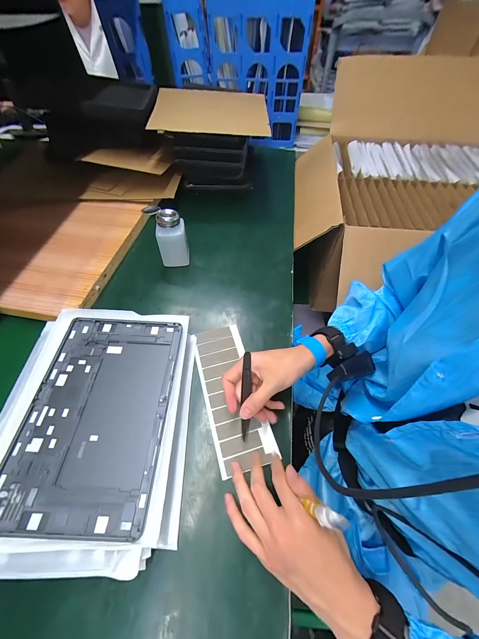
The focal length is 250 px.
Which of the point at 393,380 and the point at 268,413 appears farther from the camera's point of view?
the point at 268,413

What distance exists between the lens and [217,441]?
34.2cm

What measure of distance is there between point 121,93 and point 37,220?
1.173 feet

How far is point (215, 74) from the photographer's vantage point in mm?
718

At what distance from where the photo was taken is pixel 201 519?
29.8 centimetres

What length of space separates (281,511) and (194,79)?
101.1 centimetres

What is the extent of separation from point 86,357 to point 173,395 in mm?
141

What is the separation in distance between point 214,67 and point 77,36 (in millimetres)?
1147

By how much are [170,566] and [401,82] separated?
1.188 metres

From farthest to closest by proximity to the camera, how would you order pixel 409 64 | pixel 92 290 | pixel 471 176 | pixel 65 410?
pixel 409 64, pixel 471 176, pixel 92 290, pixel 65 410

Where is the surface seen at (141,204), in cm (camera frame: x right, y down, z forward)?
(-22.7, -26.8, 58.5)

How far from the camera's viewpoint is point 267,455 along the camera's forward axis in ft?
1.092

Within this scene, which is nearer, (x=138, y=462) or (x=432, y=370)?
(x=432, y=370)

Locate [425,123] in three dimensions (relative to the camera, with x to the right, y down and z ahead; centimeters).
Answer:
(58.5, -61.6, 79.0)

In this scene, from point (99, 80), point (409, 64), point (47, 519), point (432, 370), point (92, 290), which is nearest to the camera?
point (432, 370)

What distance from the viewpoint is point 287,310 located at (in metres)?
0.472

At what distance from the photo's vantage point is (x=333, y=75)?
153.0 cm

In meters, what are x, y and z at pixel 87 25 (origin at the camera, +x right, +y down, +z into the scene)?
(-0.731, -1.418, 1.212)

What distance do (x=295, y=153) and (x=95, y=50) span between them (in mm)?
1411

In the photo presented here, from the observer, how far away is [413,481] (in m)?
0.271

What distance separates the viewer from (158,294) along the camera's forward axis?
1.602ft

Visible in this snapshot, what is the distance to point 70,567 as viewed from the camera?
0.238 meters
